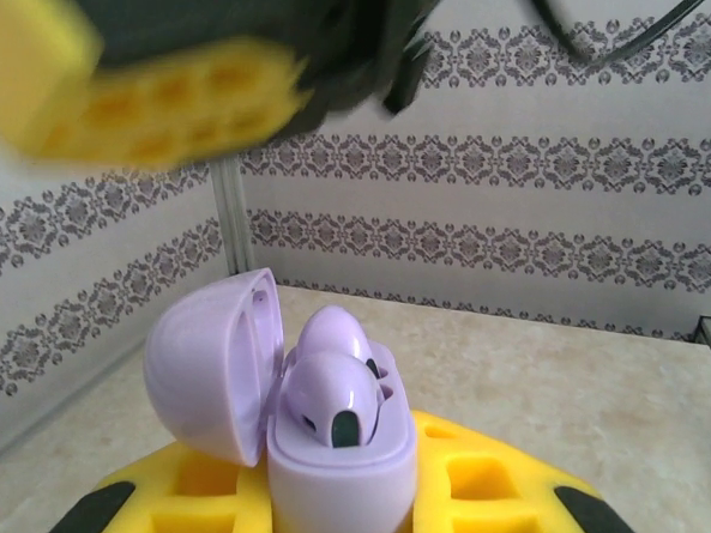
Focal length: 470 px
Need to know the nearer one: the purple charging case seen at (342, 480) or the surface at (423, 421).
purple charging case seen at (342, 480)
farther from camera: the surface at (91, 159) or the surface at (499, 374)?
surface at (499, 374)
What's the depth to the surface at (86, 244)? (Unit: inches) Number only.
23.1
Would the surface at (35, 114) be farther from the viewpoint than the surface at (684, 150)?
no
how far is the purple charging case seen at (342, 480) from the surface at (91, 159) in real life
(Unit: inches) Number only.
3.4
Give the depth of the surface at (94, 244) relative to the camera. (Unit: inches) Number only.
23.5
